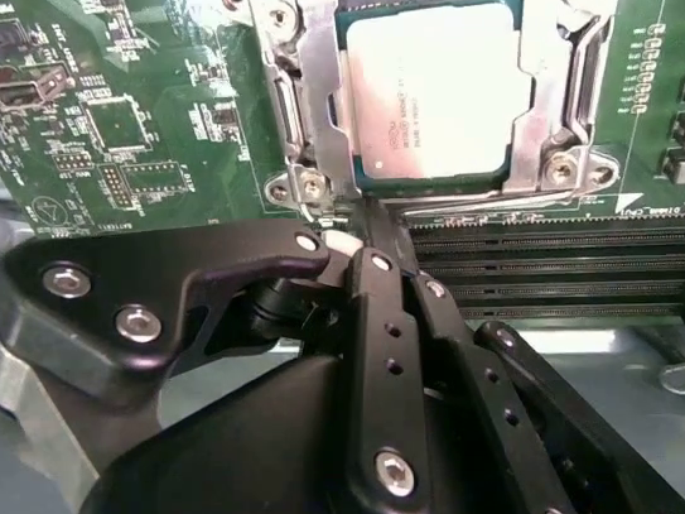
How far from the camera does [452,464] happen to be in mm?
78

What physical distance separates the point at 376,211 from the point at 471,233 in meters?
0.033

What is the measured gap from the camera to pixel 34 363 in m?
0.067

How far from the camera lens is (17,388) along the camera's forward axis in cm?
6.9

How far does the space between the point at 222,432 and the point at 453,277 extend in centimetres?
11.8

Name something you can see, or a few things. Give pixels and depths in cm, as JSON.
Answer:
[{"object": "cpu", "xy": [444, 82], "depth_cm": 12.3}, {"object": "green motherboard", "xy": [130, 145], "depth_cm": 15.5}]

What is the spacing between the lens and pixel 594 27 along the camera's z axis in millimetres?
115

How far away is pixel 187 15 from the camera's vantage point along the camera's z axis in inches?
5.05

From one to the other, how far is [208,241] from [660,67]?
11.6 centimetres

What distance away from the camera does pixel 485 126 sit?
129 mm

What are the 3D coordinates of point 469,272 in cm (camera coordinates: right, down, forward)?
(4.3, 0.5, 16.8)

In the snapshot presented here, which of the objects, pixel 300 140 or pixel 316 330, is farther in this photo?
pixel 300 140

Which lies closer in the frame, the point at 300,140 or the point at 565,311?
the point at 300,140

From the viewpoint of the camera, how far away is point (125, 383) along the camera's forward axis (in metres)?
0.066

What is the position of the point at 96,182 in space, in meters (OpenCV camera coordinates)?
(-0.082, -0.025, 0.165)

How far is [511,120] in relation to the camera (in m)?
0.128

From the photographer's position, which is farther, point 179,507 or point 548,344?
point 548,344

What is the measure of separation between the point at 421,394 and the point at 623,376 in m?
0.120
